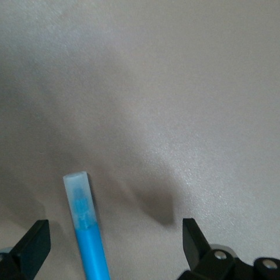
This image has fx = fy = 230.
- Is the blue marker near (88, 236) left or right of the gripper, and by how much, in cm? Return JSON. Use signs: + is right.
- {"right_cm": -1.7}
